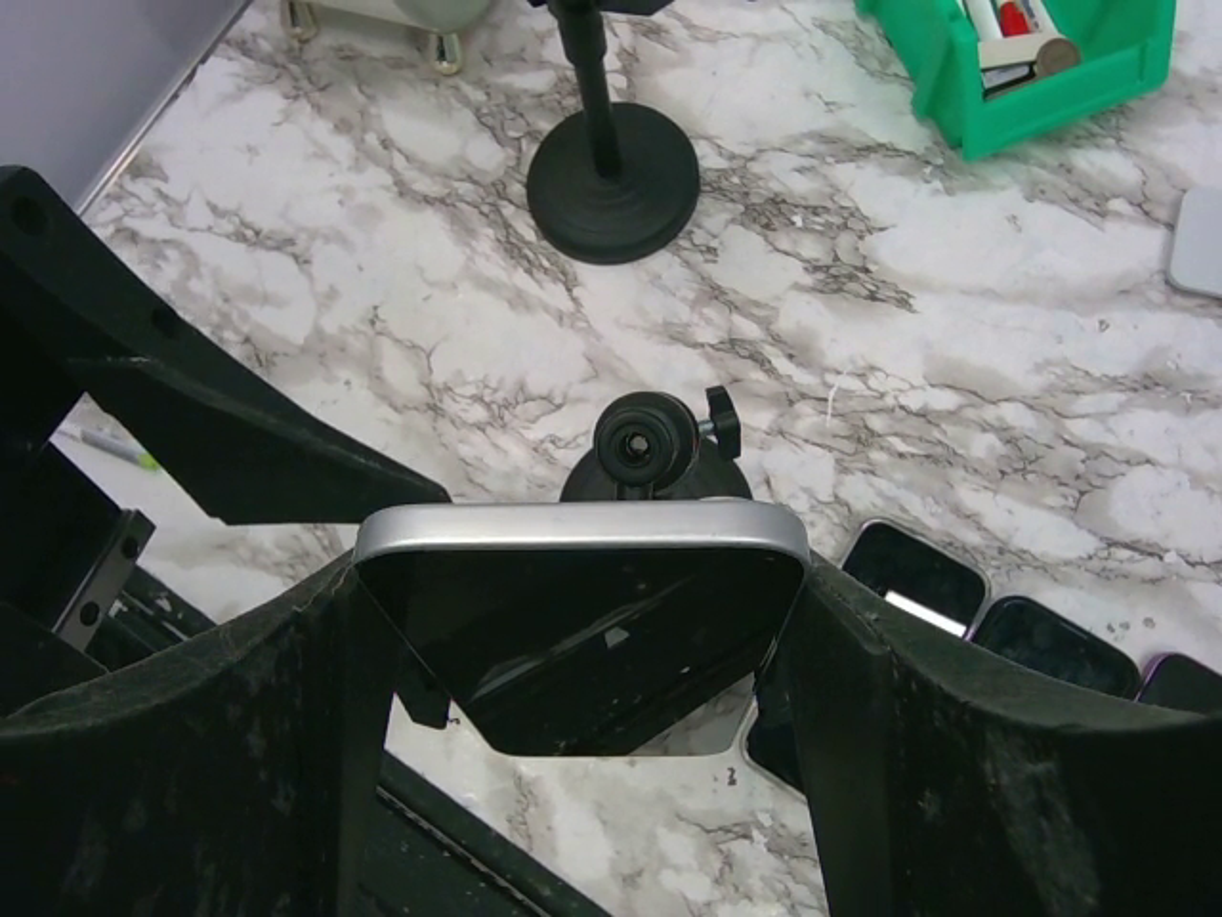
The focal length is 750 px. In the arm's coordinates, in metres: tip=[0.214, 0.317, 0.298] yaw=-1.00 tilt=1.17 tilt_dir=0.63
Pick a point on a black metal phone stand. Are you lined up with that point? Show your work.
Black metal phone stand: at (613, 182)
Spot straight below the gripper: (587, 562)
Offset right in the image ≈ -0.029 m, after correcting for the viewing angle (in raw pixels, the point is right of the landing spot)
Offset up in the image ≈ 0.280 m
Image right, in the arm's axes = (cos(yaw), sin(yaw)) = (cos(-1.00), sin(-1.00)) = (0.540, -0.841)
Image up, in the arm's axes = (-sin(yaw), cos(yaw)) = (0.841, 0.540)
Move = offset right × image right + offset up × image up = -0.029 × (0.540, -0.841) + 0.280 × (0.841, 0.540) = (0.220, 0.176) m
Goal = tip + move = (0.214, 0.317) + (0.220, 0.176) = (0.434, 0.493) m
Distance to move = √(0.220² + 0.176²) = 0.282 m
Lined up (within 0.02 m)? 0.282 ≥ 0.02, so no
